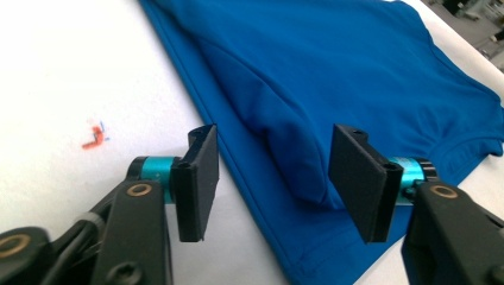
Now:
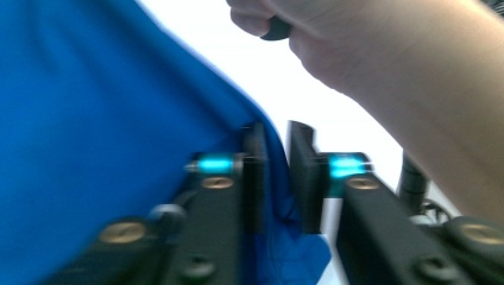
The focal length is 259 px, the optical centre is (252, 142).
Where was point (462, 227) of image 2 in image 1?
out of view
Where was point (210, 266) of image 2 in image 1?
on the gripper
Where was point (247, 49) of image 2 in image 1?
[446, 39]
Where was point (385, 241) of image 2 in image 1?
on the gripper
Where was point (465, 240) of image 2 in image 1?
on the gripper
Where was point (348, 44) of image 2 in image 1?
out of view
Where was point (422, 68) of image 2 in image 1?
out of view
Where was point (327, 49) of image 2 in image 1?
out of view
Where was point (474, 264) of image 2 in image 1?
on the gripper
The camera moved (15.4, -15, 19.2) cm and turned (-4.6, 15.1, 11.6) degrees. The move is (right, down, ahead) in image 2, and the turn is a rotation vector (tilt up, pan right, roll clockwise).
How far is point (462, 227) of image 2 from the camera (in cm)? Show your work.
Same point in image 1: out of view, so can't triangulate
Estimated depth ≈ 6.0 cm
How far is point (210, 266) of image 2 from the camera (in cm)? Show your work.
Same point in image 1: it moves with the camera, so can't triangulate
Estimated depth ≈ 4.7 cm
